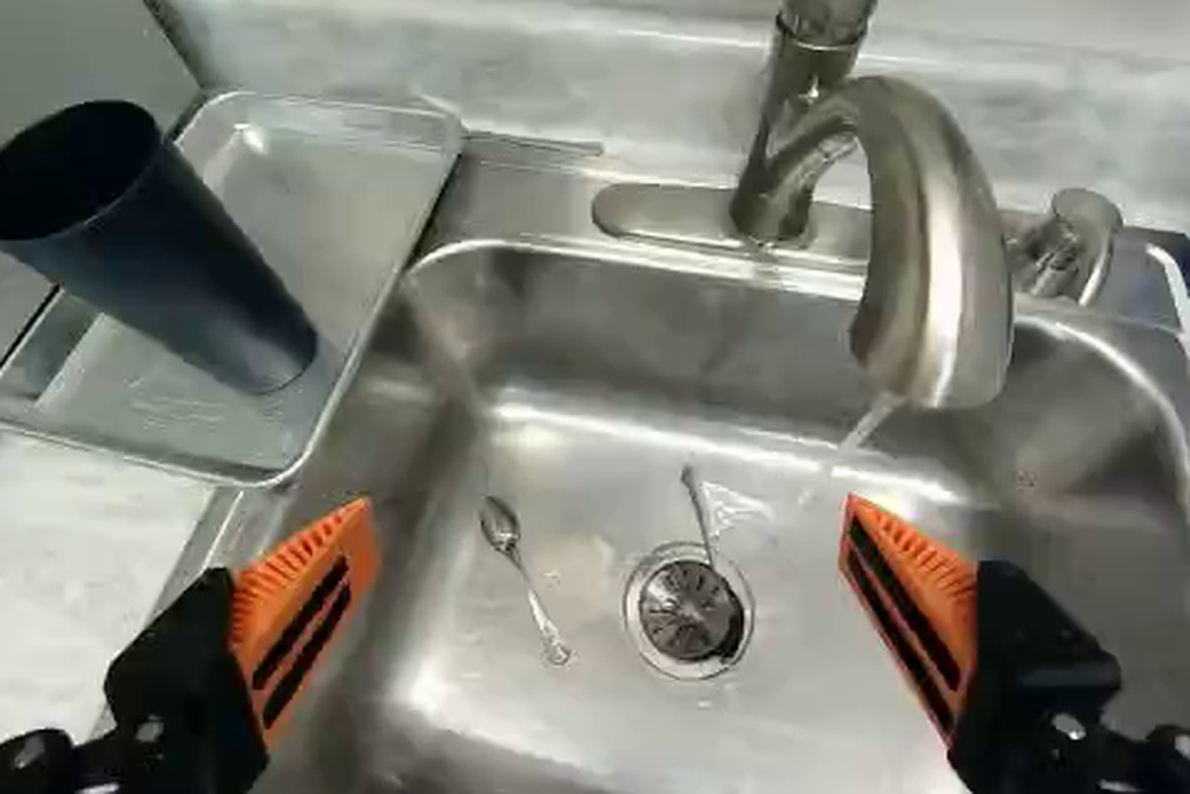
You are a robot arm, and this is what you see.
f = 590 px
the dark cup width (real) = 83mm
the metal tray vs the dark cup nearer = The dark cup
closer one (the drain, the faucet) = The faucet
